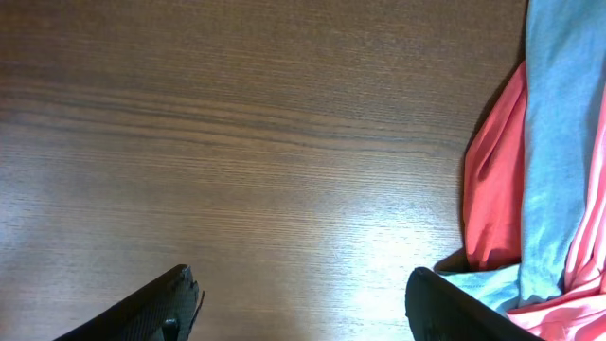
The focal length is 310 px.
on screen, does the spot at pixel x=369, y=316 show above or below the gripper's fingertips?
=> In the frame, the spot at pixel x=369, y=316 is below the gripper's fingertips.
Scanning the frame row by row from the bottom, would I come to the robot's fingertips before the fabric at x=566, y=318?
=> No.
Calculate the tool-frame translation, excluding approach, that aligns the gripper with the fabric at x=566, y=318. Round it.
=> Aligning the claw with the fabric at x=566, y=318 in the gripper's own frame takes 25 centimeters right and 17 centimeters down.
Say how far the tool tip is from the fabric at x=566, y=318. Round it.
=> The fingertips are 33 centimeters from the fabric at x=566, y=318.
